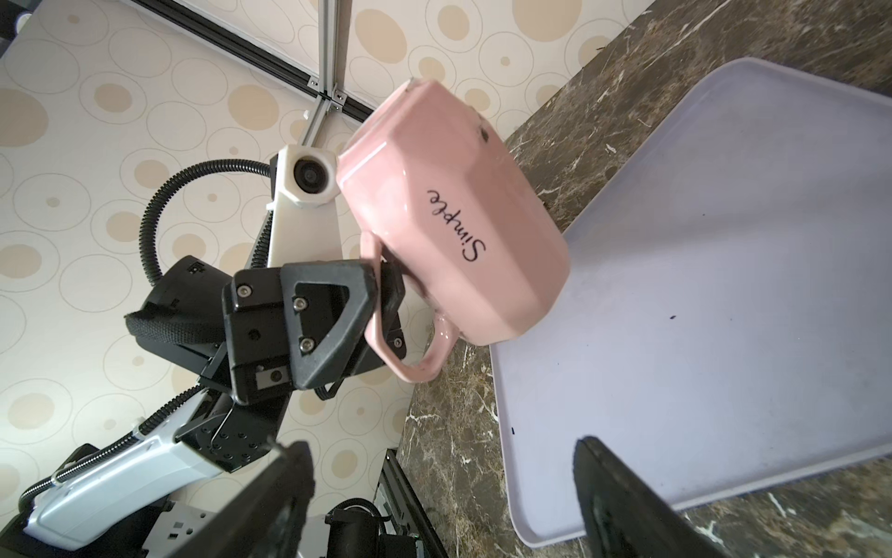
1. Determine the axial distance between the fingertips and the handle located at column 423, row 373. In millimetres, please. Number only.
60
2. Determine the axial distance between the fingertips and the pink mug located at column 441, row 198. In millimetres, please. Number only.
61
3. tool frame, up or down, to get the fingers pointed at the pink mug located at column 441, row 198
up
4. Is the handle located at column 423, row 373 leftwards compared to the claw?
yes
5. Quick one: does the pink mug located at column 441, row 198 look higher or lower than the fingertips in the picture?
higher
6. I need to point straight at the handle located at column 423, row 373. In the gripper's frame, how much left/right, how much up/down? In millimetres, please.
left by 10, down by 26
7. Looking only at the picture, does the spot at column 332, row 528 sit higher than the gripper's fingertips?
no
